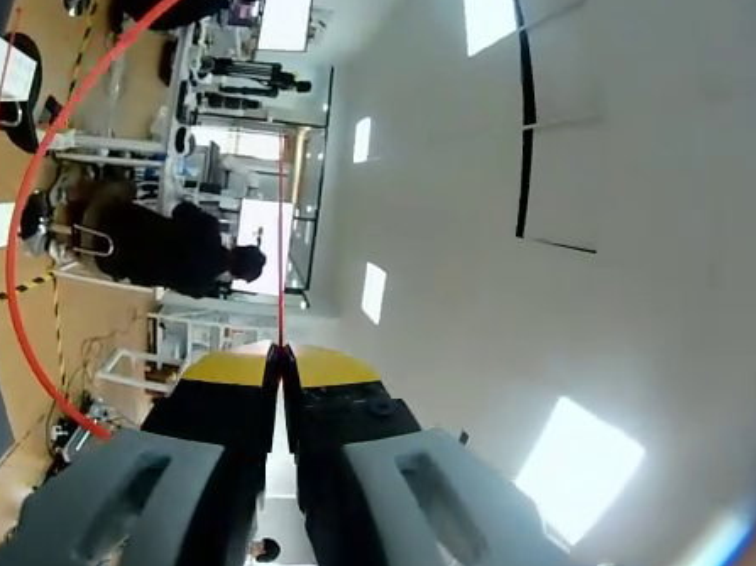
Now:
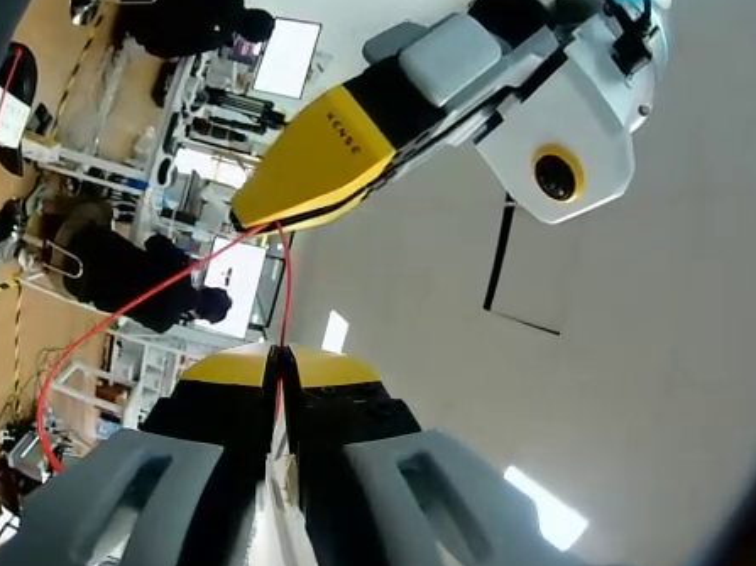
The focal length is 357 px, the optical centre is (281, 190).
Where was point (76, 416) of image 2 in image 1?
[128, 402]
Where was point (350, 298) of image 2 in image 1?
[385, 247]
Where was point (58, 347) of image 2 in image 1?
[101, 336]
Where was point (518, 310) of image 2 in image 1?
[551, 233]
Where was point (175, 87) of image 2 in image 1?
[179, 58]
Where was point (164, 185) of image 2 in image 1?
[183, 153]
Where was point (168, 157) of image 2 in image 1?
[183, 126]
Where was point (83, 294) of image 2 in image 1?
[117, 271]
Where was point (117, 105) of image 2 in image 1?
[126, 89]
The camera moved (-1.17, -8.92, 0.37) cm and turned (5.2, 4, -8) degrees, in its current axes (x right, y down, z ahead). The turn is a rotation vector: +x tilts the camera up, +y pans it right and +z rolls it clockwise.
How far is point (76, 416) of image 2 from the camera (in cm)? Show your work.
Match in image 1: (128, 402)
Lens distortion: too large to triangulate
Depth ≈ 288.1 cm
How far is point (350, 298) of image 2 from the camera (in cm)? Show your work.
Match in image 1: (385, 247)
Lens distortion: small
Without the rotation = (385, 247) rotated by (-5.2, -4, 8) degrees = (349, 292)
Shift in y = 292 − 298 = -6 px, too small to triangulate
Depth ≈ 360.6 cm
